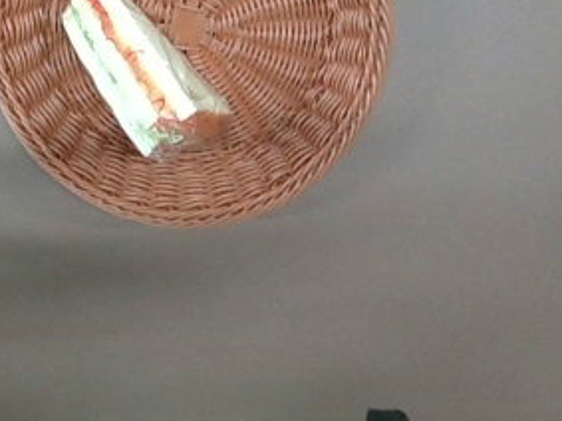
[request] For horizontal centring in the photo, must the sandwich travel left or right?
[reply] right
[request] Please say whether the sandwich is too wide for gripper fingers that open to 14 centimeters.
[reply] no
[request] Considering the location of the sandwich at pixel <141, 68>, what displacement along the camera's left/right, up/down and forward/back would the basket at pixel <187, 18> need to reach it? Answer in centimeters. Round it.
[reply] 3 centimeters to the left, then 5 centimeters down, then 7 centimeters back
